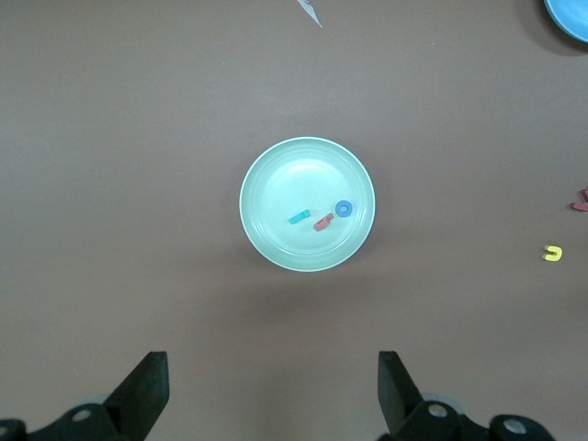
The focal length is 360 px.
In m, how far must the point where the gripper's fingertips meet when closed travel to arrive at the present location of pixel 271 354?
0.448

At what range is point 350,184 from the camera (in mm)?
530

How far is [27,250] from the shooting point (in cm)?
55.6

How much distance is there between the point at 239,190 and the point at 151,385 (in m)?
0.424

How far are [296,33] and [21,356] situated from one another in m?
0.674

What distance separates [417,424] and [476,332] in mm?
559

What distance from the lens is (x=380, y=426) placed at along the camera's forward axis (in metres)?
0.607

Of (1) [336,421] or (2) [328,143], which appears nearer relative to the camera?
(2) [328,143]

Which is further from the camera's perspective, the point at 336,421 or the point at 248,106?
the point at 336,421

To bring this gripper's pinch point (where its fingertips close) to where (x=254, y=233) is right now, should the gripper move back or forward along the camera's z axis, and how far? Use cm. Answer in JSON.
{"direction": "forward", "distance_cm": 36.6}

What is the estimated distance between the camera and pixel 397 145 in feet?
1.735

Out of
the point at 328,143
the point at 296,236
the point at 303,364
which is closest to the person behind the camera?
the point at 328,143

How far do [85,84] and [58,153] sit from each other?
112 millimetres

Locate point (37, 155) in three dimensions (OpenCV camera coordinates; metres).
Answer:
(-0.391, -0.104, 0.531)

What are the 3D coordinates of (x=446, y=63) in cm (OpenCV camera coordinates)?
(21.5, -23.2, 50.9)

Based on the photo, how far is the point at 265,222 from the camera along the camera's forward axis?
0.539 metres

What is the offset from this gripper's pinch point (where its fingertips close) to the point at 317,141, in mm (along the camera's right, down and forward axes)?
(39, -180, 339)

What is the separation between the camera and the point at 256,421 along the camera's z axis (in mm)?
606

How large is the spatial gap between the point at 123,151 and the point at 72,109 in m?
0.094

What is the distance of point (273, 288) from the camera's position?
0.566 meters

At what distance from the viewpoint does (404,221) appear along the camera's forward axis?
1.798 feet

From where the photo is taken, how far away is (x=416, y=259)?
1.831ft

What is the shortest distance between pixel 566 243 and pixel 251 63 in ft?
1.824

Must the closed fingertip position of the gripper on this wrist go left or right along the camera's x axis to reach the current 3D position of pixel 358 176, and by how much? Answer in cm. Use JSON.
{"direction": "right", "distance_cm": 10.0}

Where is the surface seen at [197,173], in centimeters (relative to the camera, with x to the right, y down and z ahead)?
(-14.9, -7.7, 53.6)

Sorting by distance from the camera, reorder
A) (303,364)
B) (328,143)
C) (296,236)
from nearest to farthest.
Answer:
(328,143)
(296,236)
(303,364)

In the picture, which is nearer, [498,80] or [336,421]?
[498,80]
